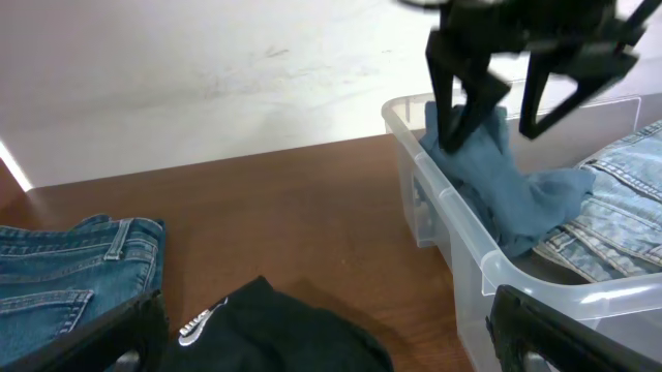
(1) how far till the fingertips are even with the container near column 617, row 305
(in cm) Round it. Tell me briefly.
Solution: Close to 2 cm.
(2) How far does the hand have to reach forward to get level with the black garment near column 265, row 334 in cm? Round it. Tell me briefly.
Solution: Looks like 10 cm.
(3) how far till the fingertips are even with the white logo
(in cm) Round it. Tell me briefly.
Solution: Something like 9 cm.
(4) How far apart are the fingertips and the blue cloth near column 77, row 270 in cm? Round it. Tell me briefly.
Solution: My estimate: 35 cm.
(5) left/right distance from the fingertips to the container
(in cm) Round it. Tell me briefly.
Solution: Close to 11 cm to the right.
